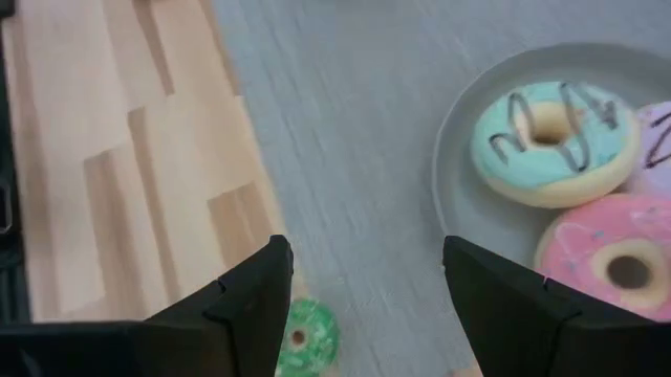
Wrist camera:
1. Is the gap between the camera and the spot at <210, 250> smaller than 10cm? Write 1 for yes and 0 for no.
0
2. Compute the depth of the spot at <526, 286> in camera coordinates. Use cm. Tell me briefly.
Roughly 7.1cm.
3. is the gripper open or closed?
the gripper is open, with a wide gap between its fingers.
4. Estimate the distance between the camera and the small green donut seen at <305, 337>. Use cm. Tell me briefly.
Maybe 19.4cm.
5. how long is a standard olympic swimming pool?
an olympic swimming pool is 50 metres long.
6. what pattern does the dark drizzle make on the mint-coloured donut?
zigzag
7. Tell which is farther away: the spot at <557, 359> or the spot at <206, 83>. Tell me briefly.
That's the spot at <206, 83>.
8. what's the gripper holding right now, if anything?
it doesn't look like it's holding anything.
